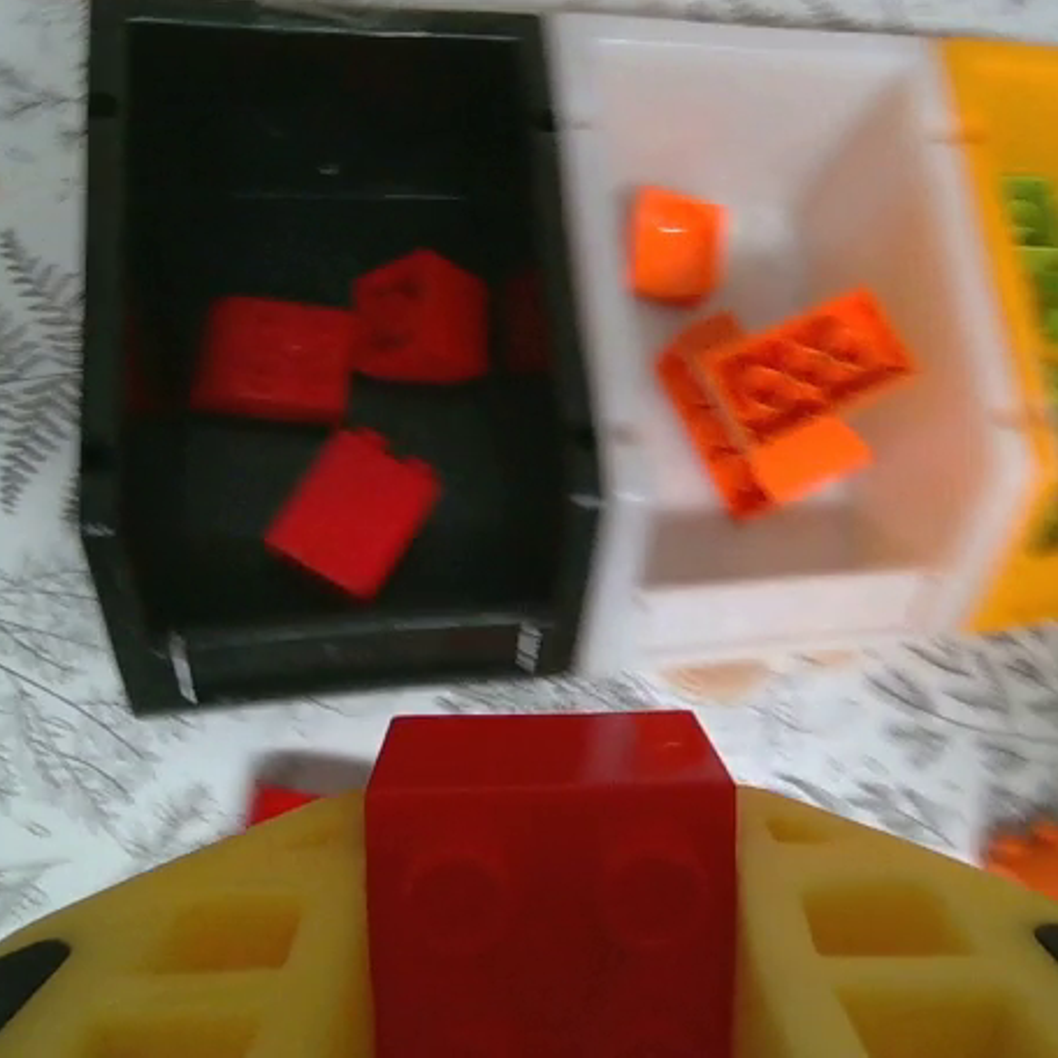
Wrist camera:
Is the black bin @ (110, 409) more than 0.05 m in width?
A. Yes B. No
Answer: A.
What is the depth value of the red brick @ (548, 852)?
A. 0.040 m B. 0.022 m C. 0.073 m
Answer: C.
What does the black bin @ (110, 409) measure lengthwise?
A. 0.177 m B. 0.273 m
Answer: A.
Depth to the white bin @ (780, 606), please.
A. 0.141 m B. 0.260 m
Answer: B.
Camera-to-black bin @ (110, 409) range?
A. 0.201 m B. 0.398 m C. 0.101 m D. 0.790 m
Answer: A.
